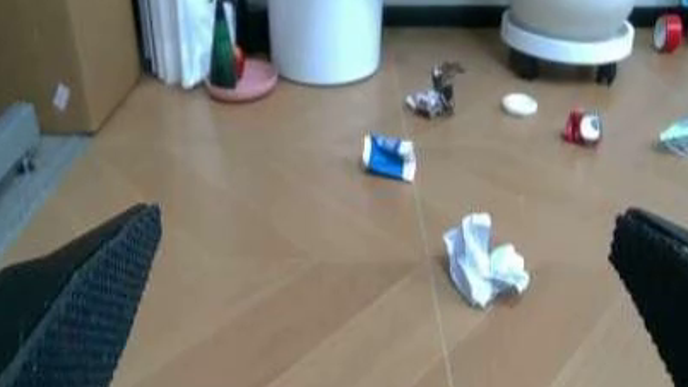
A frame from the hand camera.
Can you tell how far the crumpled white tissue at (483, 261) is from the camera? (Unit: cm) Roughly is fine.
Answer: About 92 centimeters
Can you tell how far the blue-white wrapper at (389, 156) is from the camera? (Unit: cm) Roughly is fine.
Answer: About 122 centimeters
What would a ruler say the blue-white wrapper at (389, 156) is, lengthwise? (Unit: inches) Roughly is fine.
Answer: About 5 inches
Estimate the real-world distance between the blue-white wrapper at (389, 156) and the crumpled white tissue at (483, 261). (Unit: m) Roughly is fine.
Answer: About 0.36 meters
